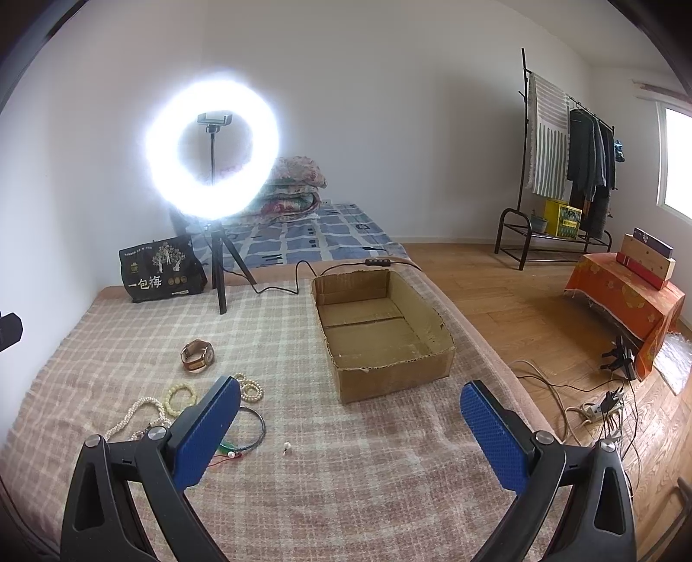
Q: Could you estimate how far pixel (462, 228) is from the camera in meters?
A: 1.94m
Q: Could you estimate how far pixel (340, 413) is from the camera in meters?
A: 0.32m
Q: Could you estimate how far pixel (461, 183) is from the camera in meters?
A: 1.75m
